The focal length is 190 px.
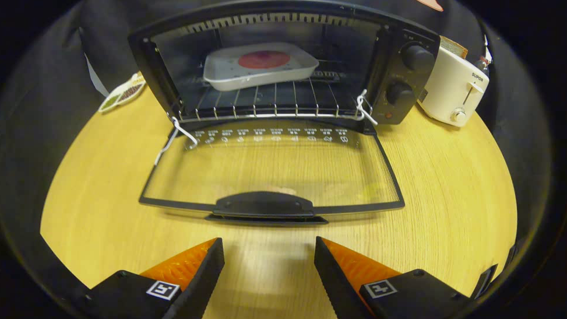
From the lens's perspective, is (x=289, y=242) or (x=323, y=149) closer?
(x=289, y=242)

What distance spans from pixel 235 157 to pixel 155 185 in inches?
4.57

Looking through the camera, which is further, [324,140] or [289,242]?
[324,140]

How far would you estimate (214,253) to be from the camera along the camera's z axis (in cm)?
11.6

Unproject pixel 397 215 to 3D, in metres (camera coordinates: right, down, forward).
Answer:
(0.134, 0.073, 0.181)

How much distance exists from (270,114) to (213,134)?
0.278ft

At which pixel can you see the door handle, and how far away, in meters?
(263, 205), 0.153 meters

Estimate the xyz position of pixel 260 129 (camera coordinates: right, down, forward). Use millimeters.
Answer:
(-29, -44, 240)

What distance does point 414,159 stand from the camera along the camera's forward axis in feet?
0.744

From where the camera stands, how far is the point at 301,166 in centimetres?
22.3

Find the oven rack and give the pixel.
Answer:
(273,105)

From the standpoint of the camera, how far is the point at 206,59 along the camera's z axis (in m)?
0.281

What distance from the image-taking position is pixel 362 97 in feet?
0.666

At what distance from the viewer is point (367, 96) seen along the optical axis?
203 mm

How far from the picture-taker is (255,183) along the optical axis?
0.208 metres

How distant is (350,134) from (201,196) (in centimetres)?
20.9

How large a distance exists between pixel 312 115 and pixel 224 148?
123 millimetres

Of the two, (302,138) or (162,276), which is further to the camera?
(302,138)

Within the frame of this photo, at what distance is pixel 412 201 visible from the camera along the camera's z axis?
7.47 inches
